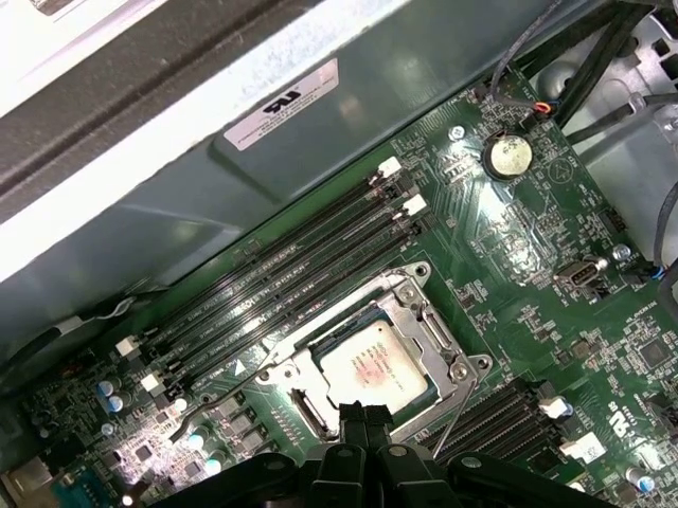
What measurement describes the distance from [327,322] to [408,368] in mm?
45

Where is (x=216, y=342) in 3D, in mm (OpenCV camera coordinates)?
(-61, 41, 208)

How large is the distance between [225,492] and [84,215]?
0.067 meters

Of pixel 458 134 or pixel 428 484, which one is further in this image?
pixel 458 134

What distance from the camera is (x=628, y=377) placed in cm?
20.7

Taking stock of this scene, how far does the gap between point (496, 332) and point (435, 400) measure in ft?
0.147

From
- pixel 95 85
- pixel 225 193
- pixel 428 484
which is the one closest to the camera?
pixel 95 85

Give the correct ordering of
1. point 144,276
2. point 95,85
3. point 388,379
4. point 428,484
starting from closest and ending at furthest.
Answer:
point 95,85, point 428,484, point 144,276, point 388,379

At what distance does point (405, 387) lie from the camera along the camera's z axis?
201mm

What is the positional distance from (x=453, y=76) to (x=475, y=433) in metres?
0.169

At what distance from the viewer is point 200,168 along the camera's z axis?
100 millimetres

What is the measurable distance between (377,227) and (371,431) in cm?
10.2

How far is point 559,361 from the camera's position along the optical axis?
0.680ft

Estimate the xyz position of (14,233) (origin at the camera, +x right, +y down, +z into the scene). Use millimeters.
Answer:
(-47, -4, 60)

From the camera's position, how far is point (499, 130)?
0.202 m

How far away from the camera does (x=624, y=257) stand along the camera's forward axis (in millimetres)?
204

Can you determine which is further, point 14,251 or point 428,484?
point 428,484

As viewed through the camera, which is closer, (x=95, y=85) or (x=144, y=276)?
(x=95, y=85)

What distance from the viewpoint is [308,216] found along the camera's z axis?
0.205 metres

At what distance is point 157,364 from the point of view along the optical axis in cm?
20.0

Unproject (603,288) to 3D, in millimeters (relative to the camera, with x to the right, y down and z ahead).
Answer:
(127, 14, 199)

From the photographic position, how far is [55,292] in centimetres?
12.5

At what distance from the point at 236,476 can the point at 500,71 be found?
7.08 inches
